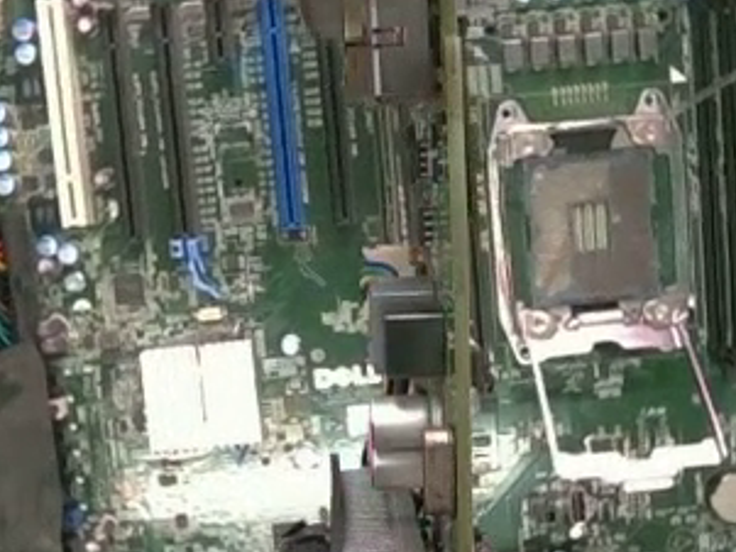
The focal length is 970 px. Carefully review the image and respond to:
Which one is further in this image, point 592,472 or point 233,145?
point 233,145

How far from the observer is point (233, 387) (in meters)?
0.377

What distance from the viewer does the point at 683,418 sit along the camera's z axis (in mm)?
390

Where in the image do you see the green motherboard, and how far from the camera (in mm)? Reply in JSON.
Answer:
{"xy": [289, 316], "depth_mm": 380}

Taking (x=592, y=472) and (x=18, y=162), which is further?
(x=18, y=162)

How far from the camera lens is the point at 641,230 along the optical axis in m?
0.380

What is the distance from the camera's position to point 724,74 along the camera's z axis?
0.374 m

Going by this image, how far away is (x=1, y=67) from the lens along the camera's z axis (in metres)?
0.367

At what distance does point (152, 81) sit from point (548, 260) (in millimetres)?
169

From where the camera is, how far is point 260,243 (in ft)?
1.237

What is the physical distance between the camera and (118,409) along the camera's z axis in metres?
0.382

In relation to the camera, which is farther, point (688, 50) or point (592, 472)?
point (688, 50)

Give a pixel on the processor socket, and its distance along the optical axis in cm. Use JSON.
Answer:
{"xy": [600, 225], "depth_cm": 37.9}

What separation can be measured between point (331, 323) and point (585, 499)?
12.2 centimetres

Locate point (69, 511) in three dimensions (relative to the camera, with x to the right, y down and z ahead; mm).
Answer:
(-121, 95, 385)

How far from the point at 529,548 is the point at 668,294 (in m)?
0.117

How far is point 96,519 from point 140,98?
6.68 inches

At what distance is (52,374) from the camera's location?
1.244ft

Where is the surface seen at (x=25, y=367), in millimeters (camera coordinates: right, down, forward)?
(-122, 33, 338)
